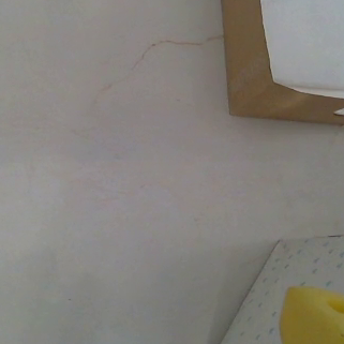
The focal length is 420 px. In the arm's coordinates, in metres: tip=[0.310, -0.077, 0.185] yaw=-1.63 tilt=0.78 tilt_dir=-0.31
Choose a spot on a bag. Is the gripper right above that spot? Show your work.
Bag: pixel (341, 266)
Where the gripper would land: (67, 293)
Error right in the image ~ 0.126 m
Error up in the image ~ 0.011 m
Image right, in the arm's axes = (cos(yaw), sin(yaw)) = (cos(-1.63), sin(-1.63)) = (-0.059, -0.998)
Image up, in the arm's axes = (-sin(yaw), cos(yaw)) = (0.998, -0.059)
Move = error right * image right + error up * image up = 0.126 * (-0.059, -0.998) + 0.011 * (0.998, -0.059) = (0.004, -0.126) m
Goal = tip + move = (0.310, -0.077) + (0.004, -0.126) = (0.314, -0.203) m
Distance to move = sqrt(0.004**2 + (-0.126)**2) = 0.126 m
Lined up (within 0.02 m)? 0.126 >= 0.02, so no
